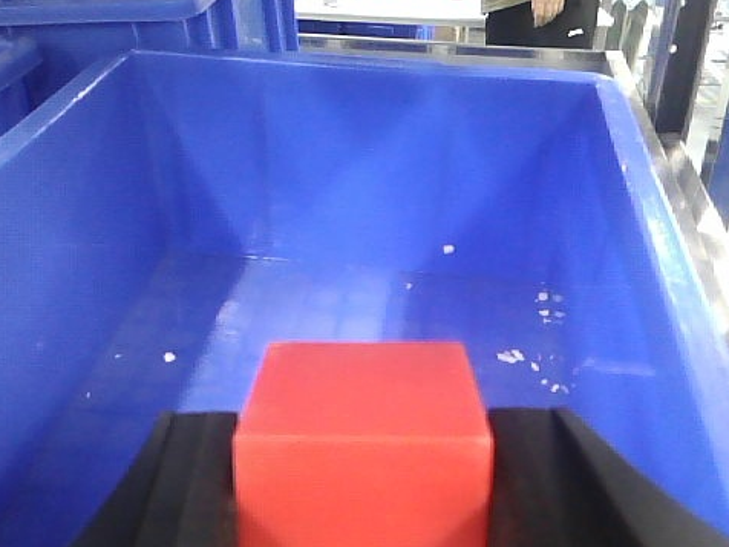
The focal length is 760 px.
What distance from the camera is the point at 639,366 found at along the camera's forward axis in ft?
1.104

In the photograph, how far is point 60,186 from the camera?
1.476 feet

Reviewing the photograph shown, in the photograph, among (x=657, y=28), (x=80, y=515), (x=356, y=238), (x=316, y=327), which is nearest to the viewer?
(x=80, y=515)

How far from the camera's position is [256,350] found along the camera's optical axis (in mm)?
523

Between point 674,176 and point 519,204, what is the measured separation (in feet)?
1.014

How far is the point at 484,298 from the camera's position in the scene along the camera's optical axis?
0.575 metres

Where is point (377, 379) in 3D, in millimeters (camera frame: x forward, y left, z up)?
(112, -2, -16)

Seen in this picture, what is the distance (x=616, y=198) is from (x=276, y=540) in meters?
0.345

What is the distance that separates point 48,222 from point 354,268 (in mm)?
241

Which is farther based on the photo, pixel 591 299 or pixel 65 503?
pixel 591 299

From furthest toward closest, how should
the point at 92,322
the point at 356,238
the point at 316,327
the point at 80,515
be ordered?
the point at 356,238 > the point at 316,327 > the point at 92,322 > the point at 80,515

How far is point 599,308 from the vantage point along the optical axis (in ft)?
1.406

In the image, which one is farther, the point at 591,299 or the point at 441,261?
the point at 441,261

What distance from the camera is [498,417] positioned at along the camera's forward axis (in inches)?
4.19

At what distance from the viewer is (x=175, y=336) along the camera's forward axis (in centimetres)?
53.4

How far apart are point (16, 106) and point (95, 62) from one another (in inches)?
2.84

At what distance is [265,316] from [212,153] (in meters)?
0.130

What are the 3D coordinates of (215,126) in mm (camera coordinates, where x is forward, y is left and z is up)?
(557, 110, 109)

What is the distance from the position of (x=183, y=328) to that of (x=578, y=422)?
465 millimetres

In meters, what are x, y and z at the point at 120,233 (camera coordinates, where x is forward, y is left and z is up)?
(0.533, 0.171, 0.028)

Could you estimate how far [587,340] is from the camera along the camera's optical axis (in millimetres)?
458

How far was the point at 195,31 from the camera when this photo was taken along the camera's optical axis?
0.565 meters

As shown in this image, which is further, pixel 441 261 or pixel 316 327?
pixel 441 261
